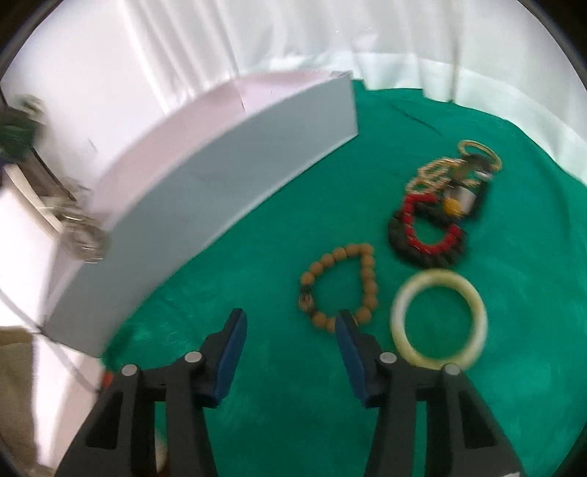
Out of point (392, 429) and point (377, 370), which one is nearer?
point (392, 429)

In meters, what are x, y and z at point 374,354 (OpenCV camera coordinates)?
(0.032, 0.040, 0.077)

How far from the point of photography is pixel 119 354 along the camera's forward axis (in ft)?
0.598

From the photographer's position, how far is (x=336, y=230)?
202 millimetres

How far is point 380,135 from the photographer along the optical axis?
27.0cm

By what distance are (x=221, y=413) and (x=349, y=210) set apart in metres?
0.211

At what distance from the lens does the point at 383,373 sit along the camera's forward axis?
6.7cm

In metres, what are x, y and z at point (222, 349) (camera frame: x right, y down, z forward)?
(-0.027, 0.039, 0.082)

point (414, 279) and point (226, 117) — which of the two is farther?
point (226, 117)

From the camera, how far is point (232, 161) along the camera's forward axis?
19.5cm

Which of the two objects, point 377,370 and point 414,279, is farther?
point 414,279

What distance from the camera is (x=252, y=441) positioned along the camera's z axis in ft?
0.381

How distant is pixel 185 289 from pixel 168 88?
3.517 feet

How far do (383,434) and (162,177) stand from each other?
208 millimetres

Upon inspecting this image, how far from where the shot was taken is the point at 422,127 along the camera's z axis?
0.262m

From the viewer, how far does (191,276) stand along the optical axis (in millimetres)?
211

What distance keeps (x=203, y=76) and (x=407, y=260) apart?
940 mm
